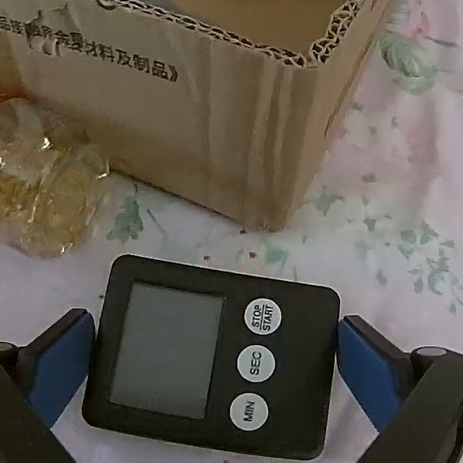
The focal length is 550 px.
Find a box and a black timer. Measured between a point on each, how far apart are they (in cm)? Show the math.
Box: pixel (217, 101), depth ≈ 14.1 cm
Black timer: pixel (204, 357), depth ≈ 13.3 cm
Offset in the image plane ≈ 6.5 cm
Depth offset = 14.1 − 13.3 = 0.8 cm
Total distance = √(offset in the image plane² + depth offset²) = √(6.5² + 0.8²) = 6.5 cm
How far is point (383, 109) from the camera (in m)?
0.223
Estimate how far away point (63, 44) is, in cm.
15.0
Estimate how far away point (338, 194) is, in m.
0.197
